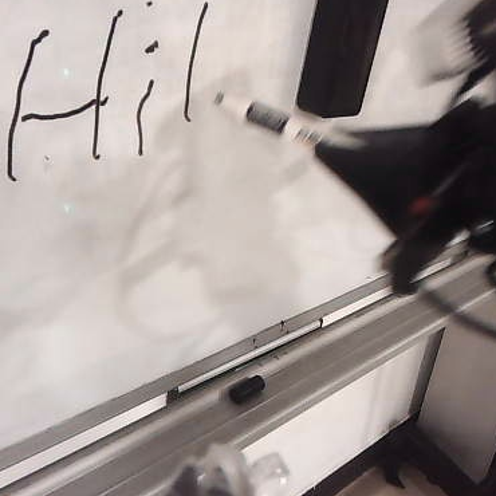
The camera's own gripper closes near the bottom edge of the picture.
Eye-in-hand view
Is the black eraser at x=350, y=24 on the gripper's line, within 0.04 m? No
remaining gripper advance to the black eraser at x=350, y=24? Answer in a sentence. The forward distance from the fingertips along the approach axis to the black eraser at x=350, y=24 is 15.4 in.
